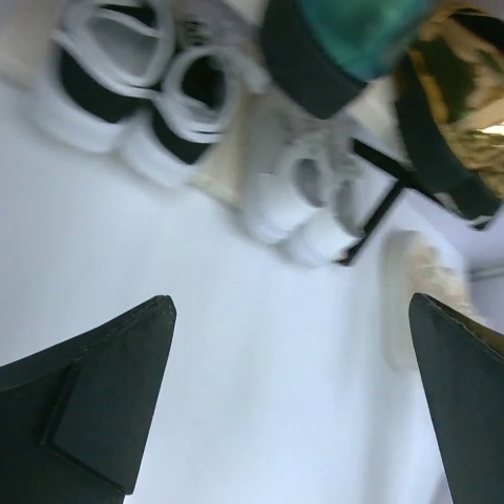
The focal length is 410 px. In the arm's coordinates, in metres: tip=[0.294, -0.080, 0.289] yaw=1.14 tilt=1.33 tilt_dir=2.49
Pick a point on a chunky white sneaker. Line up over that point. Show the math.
Chunky white sneaker: at (288, 177)
Going straight down, the gripper lands at: (71, 364)
Offset right in the image ~ 0.156 m
Offset up in the image ~ 0.202 m
Image right, in the arm's axes = (cos(yaw), sin(yaw)) = (cos(1.14), sin(1.14)) = (0.418, 0.909)
Image up, in the arm's axes = (-sin(yaw), cos(yaw)) = (-0.909, 0.418)
Move = offset right * image right + offset up * image up = 0.156 * (0.418, 0.909) + 0.202 * (-0.909, 0.418) = (-0.118, 0.226) m
Target = tip + move = (0.294, -0.080) + (-0.118, 0.226) = (0.176, 0.146) m
Distance to move = sqrt((-0.118)**2 + 0.226**2) = 0.255 m
Lined up before moving (within 0.02 m)? 0.255 >= 0.02, so no
